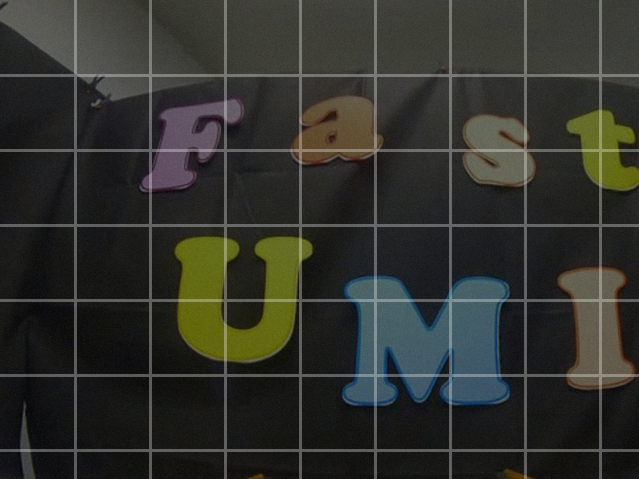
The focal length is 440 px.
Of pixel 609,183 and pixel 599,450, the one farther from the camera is pixel 609,183.
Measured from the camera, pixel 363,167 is 102.9 centimetres away.
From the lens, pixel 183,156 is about 111.4 centimetres away.
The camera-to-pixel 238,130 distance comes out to 114.0 centimetres.
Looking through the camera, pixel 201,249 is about 99.7 centimetres away.
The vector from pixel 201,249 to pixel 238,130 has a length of 39.9 centimetres.
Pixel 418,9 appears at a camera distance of 207.7 centimetres.
